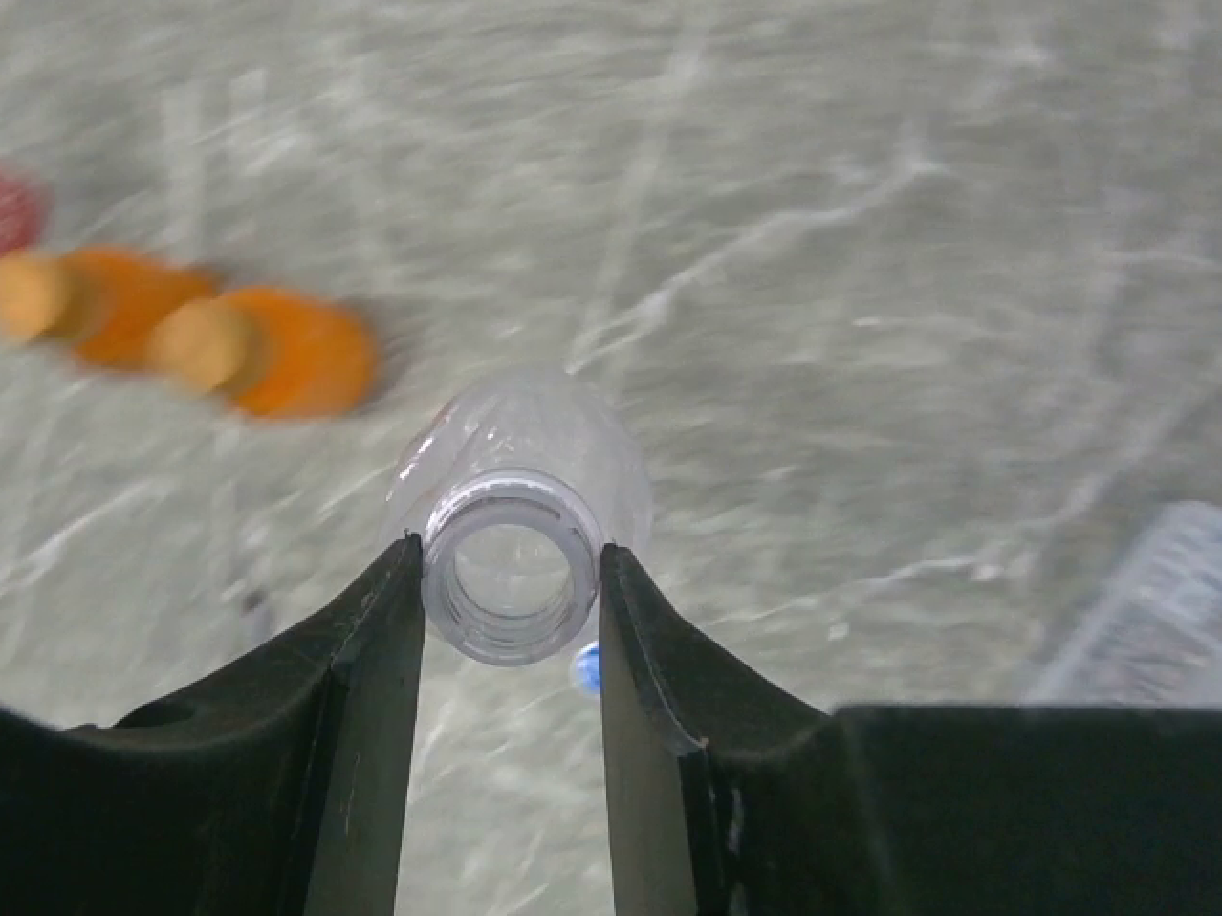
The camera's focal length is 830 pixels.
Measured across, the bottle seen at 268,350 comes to 5.6 cm.
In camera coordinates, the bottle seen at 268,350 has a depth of 34.8 cm.
